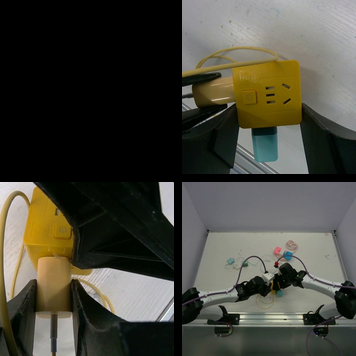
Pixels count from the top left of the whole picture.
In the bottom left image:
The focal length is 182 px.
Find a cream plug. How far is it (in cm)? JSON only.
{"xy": [54, 286], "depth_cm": 12.7}
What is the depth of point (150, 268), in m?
0.10
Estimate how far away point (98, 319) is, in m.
0.07
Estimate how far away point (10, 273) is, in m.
0.21
